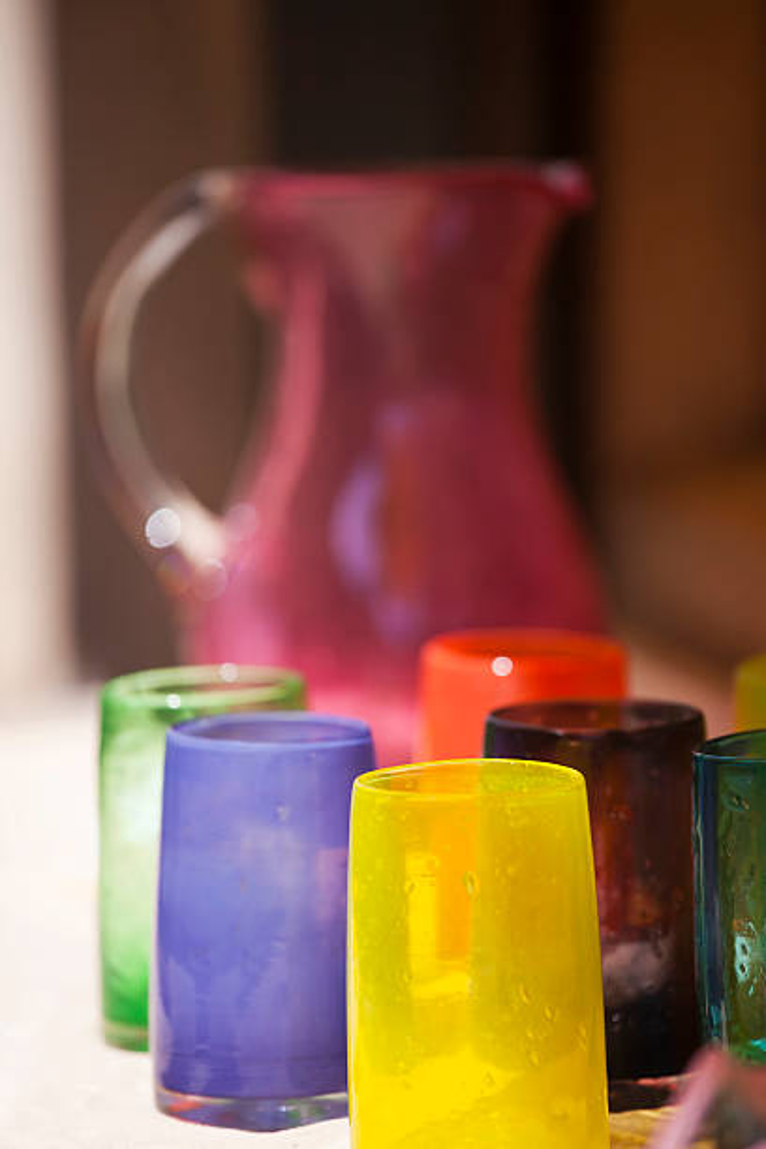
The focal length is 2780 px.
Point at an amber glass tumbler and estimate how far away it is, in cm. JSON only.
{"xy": [629, 870], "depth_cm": 85.3}
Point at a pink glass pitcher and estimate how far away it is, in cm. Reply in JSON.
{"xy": [361, 428], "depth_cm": 122.4}
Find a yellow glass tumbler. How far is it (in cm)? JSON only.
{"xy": [481, 988], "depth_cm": 77.1}
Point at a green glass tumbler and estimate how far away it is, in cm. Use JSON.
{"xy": [141, 810], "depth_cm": 95.6}
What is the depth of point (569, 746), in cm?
85.2
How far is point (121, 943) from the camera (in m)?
0.95
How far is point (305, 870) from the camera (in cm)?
85.3
